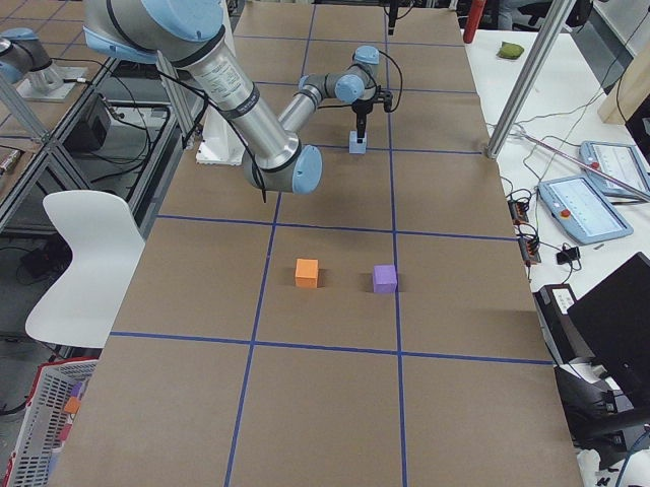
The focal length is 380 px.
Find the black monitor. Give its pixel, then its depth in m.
(612, 319), 0.873 m
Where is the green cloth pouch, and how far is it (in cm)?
(508, 50), 201.8 cm
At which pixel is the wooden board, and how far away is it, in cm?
(630, 91), 159.6 cm
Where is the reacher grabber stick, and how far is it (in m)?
(518, 130), 1.678 m
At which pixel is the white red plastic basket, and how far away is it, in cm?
(58, 389), 166.2 cm
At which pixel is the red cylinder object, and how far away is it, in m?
(475, 14), 2.012 m
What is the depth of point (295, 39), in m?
1.940
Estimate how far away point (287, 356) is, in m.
0.996
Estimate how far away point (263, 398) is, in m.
0.938
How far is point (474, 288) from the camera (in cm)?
111.2
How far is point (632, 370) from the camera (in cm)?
88.0
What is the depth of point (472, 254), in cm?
118.6
